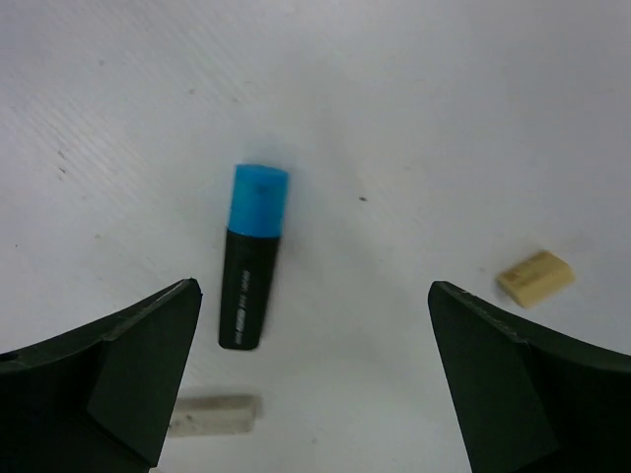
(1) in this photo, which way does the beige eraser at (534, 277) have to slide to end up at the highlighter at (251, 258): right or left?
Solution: left
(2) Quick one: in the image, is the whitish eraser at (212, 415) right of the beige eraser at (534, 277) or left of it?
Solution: left
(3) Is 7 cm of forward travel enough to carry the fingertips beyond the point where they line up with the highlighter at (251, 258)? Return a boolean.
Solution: True
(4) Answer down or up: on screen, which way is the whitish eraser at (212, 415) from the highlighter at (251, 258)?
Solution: down
